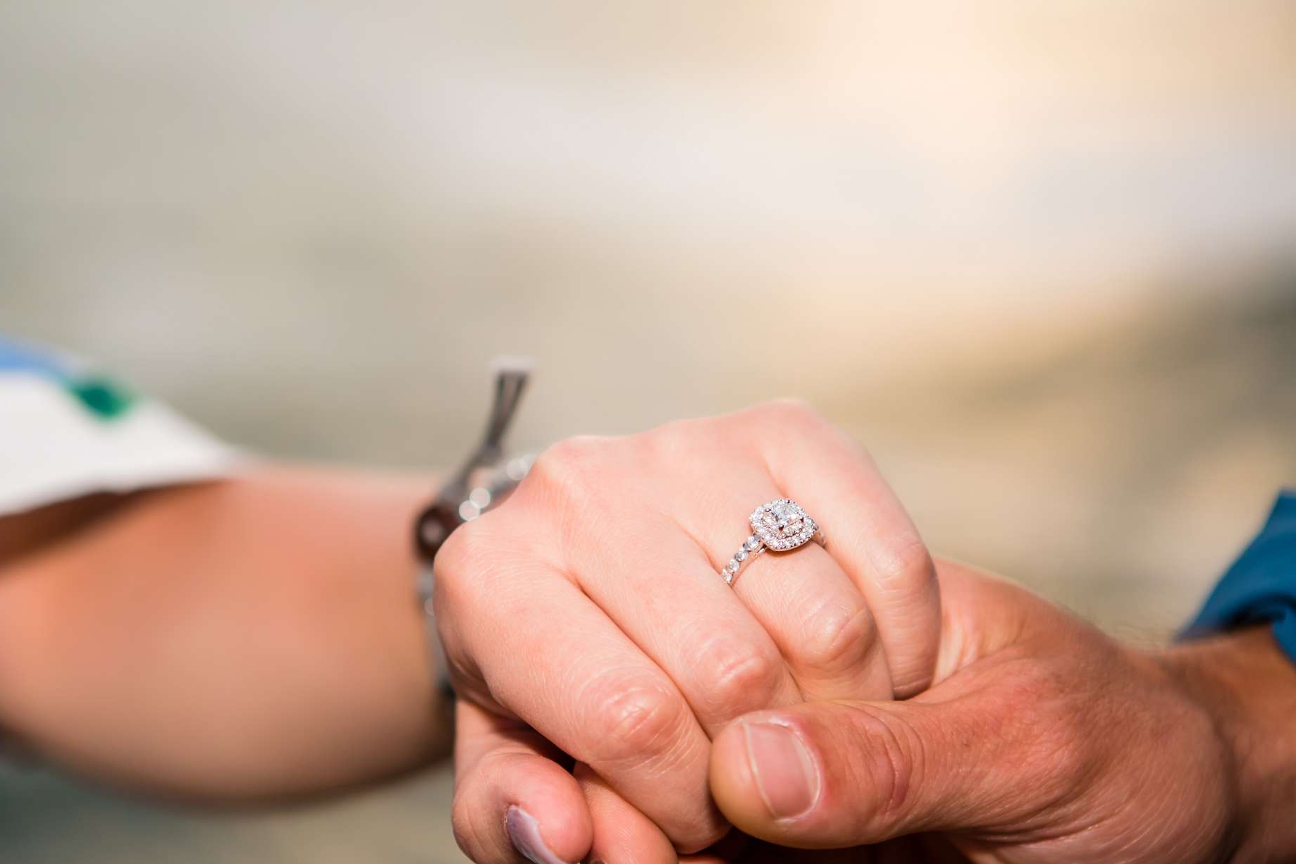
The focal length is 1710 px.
Question: Can you tell how far the diamond engagement ring located at <774, 535> is from the camera, in cm?
Answer: The camera depth at the diamond engagement ring located at <774, 535> is 30.2 cm.

Question: Say whether the point at <736, 764> is located less than 20 cm from the camera that shot this. (yes/no)
Answer: No

Question: How far off is the point at <849, 584> from whoever took this picture, in cm?
Answer: The distance from the camera to the point at <849, 584> is 30.0 cm.

